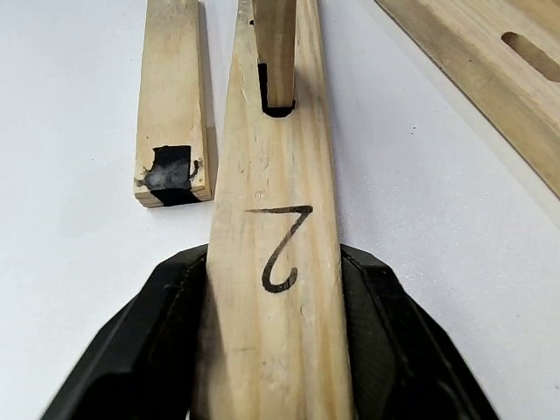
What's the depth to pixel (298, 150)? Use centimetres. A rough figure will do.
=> 10 cm
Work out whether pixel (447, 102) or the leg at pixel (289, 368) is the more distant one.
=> Pixel (447, 102)
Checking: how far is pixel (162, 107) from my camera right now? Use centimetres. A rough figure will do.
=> 11 cm
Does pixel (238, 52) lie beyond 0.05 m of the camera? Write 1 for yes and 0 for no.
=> 1
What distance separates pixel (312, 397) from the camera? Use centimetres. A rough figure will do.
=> 7 cm
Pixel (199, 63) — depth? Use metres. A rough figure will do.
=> 0.13 m
